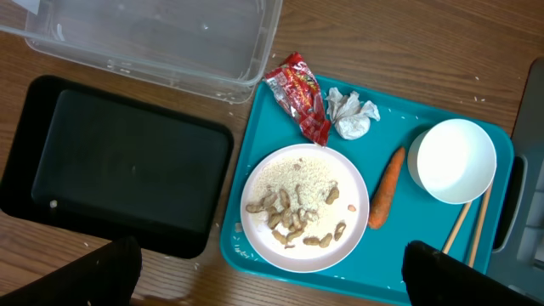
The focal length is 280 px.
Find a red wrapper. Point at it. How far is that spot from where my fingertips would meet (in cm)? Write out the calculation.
Where the fingertips would meet: at (270, 251), depth ~ 9.5 cm
Red wrapper: at (291, 82), depth ~ 38.6 cm
Ahead = object depth - fingertip depth = 38.6 - 9.5 = 29.1 cm
Right of the fingertips ~ 2.7 cm
Down from the fingertips ~ -13.4 cm
Straight-line distance = sqrt(ahead**2 + right**2 + down**2) = sqrt(29.1**2 + 2.7**2 + (-13.4)**2) = 32.2 cm
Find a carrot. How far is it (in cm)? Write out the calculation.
Position in the image: (382, 200)
Edge pixels: (374, 228), (396, 152)
Apparent size = sqrt((396 - 374)**2 + (228 - 152)**2) = 79 px
Physical size ~ 11.8 cm
Distance from the camera = focal length * physical size / apparent size = 280 * 11.8 / 79 = 41.8 cm
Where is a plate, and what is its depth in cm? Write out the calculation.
Position in the image: (304, 258)
Edge pixels: (259, 253), (350, 161)
Apparent size = sqrt((350 - 259)**2 + (253 - 161)**2) = 129 px
Physical size ~ 18.6 cm
Distance from the camera = focal length * physical size / apparent size = 280 * 18.6 / 129 = 40.4 cm
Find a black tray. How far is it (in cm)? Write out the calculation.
Position in the image: (116, 167)
Edge pixels: (96, 235), (135, 101)
Apparent size = sqrt((135 - 96)**2 + (235 - 101)**2) = 140 px
Physical size ~ 20.2 cm
Distance from the camera = focal length * physical size / apparent size = 280 * 20.2 / 140 = 40.4 cm
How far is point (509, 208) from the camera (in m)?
0.41
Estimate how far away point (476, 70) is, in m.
0.44
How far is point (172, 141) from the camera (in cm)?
39.9
